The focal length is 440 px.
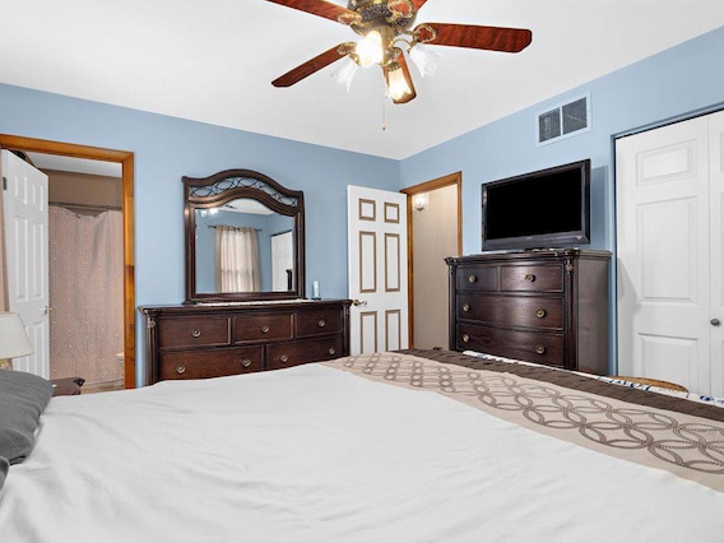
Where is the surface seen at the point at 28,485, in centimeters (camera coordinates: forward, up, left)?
(81, -40, 62)

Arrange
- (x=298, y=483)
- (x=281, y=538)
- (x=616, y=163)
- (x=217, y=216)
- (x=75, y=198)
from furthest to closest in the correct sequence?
(x=75, y=198)
(x=217, y=216)
(x=616, y=163)
(x=298, y=483)
(x=281, y=538)

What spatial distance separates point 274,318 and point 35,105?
2270 mm

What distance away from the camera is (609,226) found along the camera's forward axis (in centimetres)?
292

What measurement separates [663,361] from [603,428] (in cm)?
203

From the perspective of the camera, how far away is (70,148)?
3.22m

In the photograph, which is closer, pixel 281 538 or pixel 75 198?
pixel 281 538

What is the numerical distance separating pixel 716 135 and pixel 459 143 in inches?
79.4

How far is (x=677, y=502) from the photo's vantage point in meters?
0.72

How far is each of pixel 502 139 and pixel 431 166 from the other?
0.91m

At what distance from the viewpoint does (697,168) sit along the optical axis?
99.0 inches

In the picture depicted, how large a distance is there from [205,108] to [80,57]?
0.93 metres

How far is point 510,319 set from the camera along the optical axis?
296 cm

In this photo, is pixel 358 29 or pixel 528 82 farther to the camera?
pixel 528 82

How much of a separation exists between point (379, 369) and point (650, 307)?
1.95 metres

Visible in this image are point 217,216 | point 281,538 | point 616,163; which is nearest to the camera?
point 281,538

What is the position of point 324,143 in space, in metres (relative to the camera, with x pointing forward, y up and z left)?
(4.31, 1.26, 0.37)

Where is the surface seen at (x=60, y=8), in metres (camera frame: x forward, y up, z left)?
(2.16, 1.29, 1.48)

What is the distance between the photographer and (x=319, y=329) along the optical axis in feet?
12.4

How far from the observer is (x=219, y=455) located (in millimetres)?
970

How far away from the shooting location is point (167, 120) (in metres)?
3.57

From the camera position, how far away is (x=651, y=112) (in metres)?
2.68

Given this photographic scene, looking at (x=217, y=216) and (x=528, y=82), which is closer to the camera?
(x=528, y=82)
